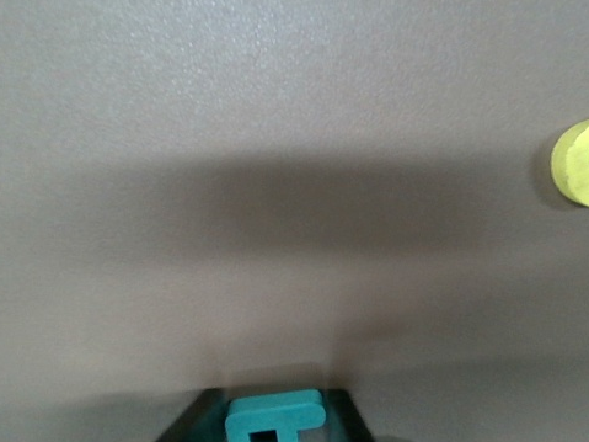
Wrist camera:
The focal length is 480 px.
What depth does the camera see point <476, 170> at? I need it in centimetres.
Depth: 13.3 cm.
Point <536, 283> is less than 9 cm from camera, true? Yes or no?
no
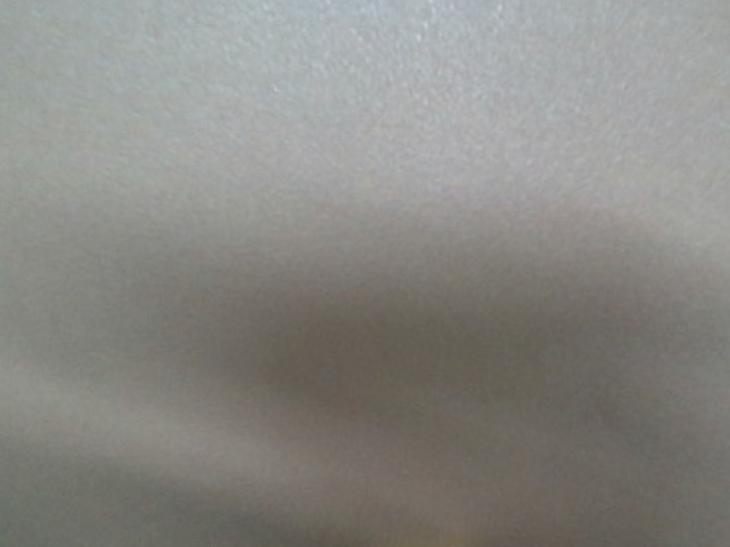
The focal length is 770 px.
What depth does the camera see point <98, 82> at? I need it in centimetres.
Depth: 13.8 cm.
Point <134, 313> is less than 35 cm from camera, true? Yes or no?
yes
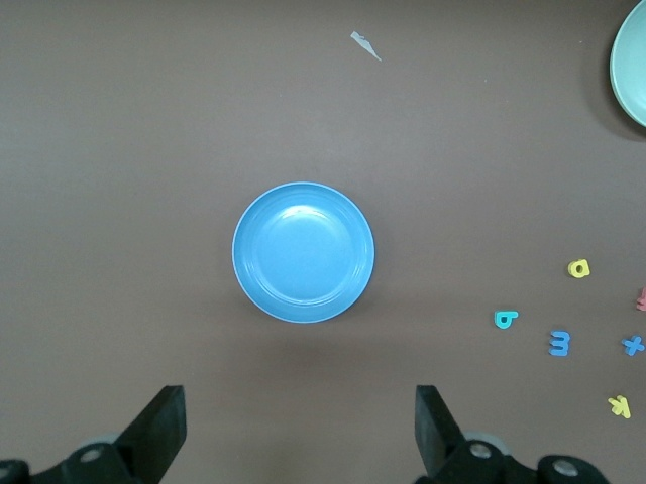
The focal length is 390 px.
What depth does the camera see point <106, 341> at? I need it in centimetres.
Depth: 58.7 cm.
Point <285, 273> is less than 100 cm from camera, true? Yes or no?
yes
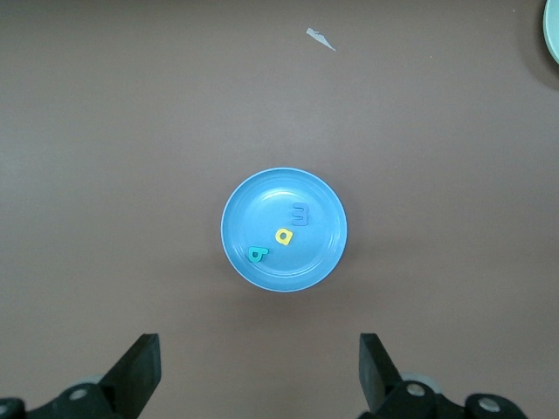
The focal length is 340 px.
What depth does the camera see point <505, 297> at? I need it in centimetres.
Depth: 55.2 cm.
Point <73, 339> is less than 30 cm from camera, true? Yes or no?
no
